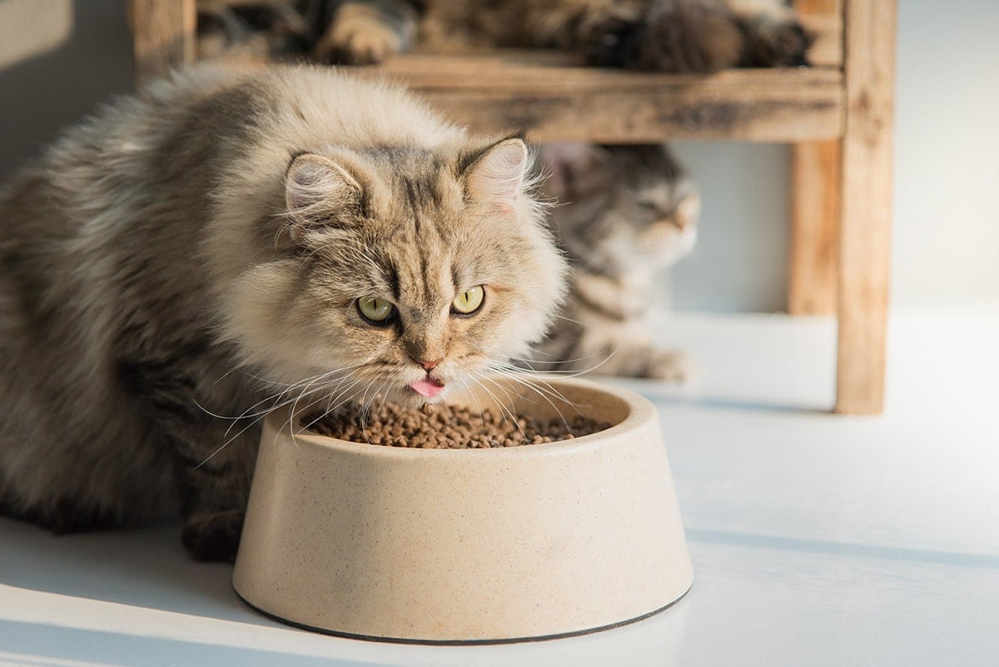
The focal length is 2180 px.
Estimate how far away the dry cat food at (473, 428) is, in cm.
97.8
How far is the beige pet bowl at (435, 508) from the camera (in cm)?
88.8
